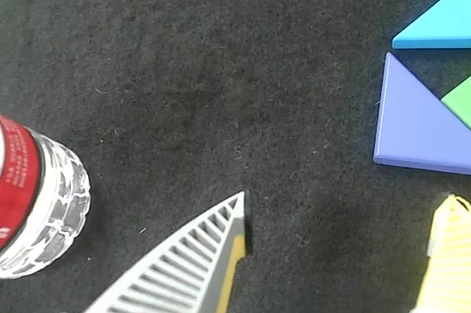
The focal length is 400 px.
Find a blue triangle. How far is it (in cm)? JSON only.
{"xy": [444, 17], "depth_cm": 16.3}
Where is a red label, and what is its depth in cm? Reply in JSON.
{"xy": [33, 201], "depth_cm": 14.0}
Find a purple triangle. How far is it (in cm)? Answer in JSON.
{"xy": [422, 135], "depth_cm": 14.6}
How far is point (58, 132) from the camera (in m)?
0.194
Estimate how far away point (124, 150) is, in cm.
18.3
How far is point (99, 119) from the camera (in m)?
0.192
